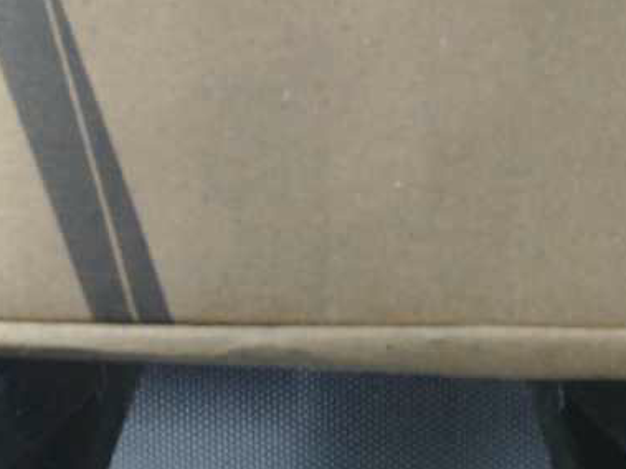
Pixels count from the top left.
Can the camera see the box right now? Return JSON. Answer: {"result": true}
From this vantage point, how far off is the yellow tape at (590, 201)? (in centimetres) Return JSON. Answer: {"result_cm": null}
